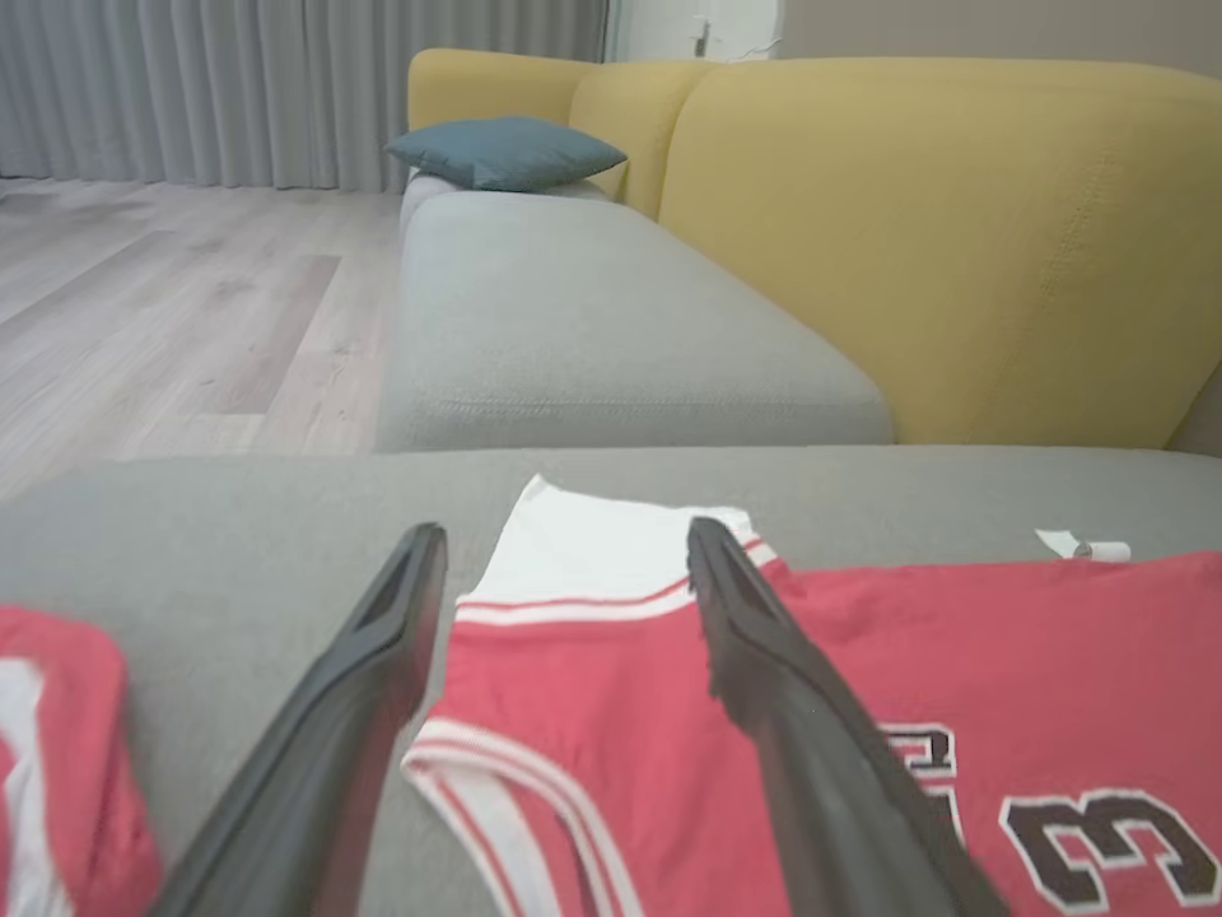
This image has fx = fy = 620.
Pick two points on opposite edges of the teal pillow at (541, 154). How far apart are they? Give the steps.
True size ≈ 62.9 cm
Edges: (391, 154), (623, 154)
Size in pixels = 623 - 391 = 232 px
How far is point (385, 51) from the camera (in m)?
3.042
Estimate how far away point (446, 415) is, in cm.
59.2
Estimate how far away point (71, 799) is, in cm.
17.5
